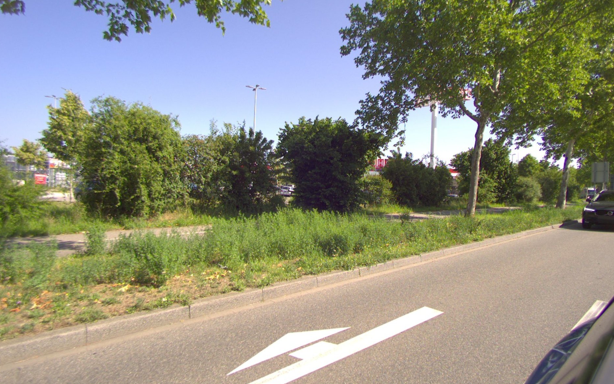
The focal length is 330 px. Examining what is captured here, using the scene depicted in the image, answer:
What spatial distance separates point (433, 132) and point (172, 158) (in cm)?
6040

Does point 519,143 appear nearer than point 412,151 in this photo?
No

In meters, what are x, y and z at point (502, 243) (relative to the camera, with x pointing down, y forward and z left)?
(1.41, 9.34, -5.53)

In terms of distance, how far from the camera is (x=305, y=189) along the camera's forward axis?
1715 centimetres

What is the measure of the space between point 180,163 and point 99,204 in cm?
299

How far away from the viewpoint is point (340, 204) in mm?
17072

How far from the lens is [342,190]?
58.0 ft

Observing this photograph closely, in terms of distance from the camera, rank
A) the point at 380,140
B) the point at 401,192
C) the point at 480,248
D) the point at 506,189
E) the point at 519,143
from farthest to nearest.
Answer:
the point at 506,189, the point at 519,143, the point at 401,192, the point at 380,140, the point at 480,248

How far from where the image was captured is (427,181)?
2239 centimetres

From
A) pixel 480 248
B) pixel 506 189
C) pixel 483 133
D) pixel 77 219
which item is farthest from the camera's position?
pixel 506 189

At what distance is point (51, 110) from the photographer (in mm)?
15780

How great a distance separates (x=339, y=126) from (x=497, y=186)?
76.4ft

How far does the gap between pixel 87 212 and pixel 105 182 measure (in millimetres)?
1154

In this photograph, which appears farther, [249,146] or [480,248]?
[249,146]

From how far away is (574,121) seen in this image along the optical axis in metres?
19.5

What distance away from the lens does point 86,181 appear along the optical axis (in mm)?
11270

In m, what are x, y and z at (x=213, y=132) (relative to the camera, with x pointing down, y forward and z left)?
(-2.49, 14.18, 4.11)

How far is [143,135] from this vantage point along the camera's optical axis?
10852 millimetres

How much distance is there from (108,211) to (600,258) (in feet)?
45.6

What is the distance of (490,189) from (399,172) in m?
15.2

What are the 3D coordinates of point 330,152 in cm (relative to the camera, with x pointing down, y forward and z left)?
(-185, 1584, -114)

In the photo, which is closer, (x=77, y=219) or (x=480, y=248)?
(x=480, y=248)

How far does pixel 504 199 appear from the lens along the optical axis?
109 feet
